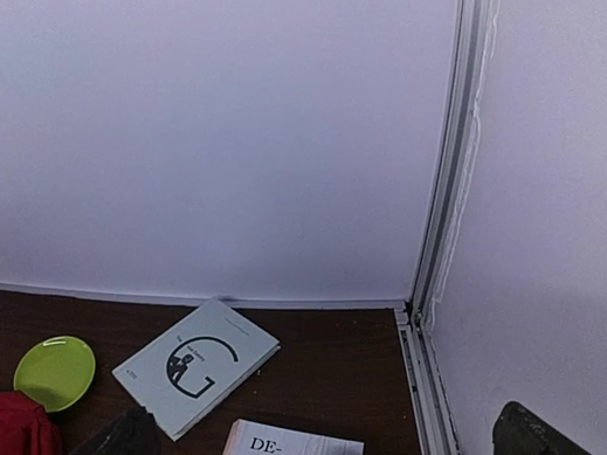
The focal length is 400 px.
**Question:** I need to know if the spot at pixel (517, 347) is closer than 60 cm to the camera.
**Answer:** yes

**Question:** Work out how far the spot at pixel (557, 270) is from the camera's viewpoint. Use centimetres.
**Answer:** Looks like 28.1 cm.

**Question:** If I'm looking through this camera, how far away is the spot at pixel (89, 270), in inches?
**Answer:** The spot at pixel (89, 270) sits about 26.1 in away.

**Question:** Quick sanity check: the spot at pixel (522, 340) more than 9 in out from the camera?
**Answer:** yes

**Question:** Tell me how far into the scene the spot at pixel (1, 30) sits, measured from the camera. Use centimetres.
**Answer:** Its depth is about 42.1 cm.

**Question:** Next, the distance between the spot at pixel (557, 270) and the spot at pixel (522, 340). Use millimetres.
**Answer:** Somewhere around 94 mm.

